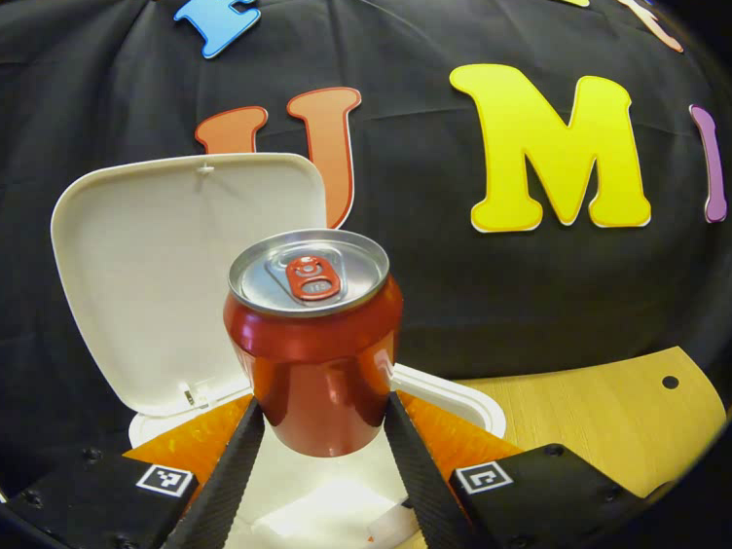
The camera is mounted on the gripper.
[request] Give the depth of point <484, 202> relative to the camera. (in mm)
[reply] Maybe 423 mm.
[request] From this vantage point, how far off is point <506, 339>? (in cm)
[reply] It's roughly 48.0 cm from the lens.
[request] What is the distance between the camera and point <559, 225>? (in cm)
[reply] It's 40.6 cm away.
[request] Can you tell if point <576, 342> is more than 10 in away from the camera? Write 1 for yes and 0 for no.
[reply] 1
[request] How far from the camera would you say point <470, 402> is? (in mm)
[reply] Roughly 196 mm from the viewpoint.
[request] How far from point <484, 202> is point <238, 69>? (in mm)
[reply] Estimated: 511 mm.
